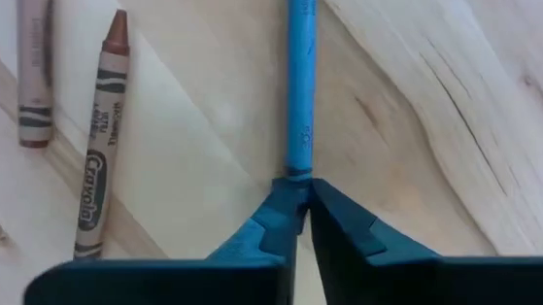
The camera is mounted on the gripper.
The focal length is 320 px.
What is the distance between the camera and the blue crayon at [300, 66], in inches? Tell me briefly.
Maybe 3.1 inches.
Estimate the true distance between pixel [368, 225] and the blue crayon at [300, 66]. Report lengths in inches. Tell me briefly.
Just about 1.6 inches.
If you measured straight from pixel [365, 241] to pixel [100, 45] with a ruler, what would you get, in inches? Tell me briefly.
approx 3.2 inches
